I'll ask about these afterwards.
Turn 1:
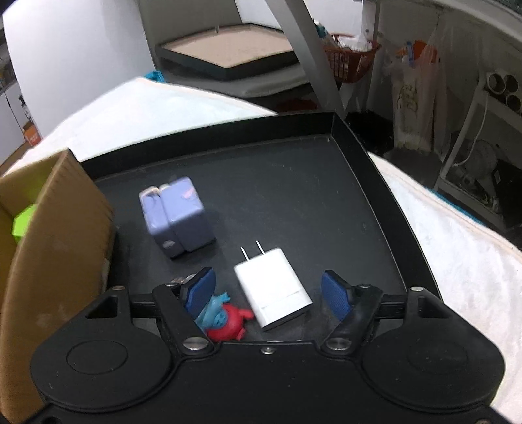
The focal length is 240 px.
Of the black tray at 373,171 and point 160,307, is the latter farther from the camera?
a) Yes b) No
b
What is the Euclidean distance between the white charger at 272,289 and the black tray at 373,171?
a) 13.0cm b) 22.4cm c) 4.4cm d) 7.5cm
a
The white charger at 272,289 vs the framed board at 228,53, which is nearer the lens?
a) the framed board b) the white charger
b
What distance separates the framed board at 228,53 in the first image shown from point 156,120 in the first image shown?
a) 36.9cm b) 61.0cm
a
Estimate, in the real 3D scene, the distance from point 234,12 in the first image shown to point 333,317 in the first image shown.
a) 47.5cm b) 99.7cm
b
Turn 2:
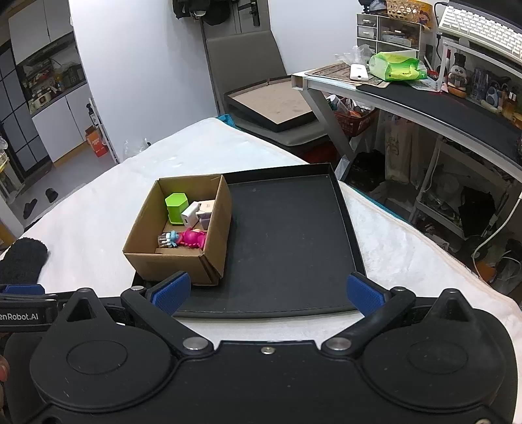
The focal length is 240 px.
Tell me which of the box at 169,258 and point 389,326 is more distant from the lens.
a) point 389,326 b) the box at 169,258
b
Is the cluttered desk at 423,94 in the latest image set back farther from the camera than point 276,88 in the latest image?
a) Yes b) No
b
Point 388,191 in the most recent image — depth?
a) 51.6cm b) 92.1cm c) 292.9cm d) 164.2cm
b
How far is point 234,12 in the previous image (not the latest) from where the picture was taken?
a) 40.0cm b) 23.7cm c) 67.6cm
c
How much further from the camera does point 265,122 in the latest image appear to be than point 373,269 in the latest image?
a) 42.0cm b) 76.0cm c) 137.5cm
a
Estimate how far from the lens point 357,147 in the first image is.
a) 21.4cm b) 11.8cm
a
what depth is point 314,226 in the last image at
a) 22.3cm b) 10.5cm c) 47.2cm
c
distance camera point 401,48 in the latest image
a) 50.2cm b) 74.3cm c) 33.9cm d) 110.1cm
a
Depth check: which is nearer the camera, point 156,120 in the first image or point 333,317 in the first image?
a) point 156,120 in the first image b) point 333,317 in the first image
b
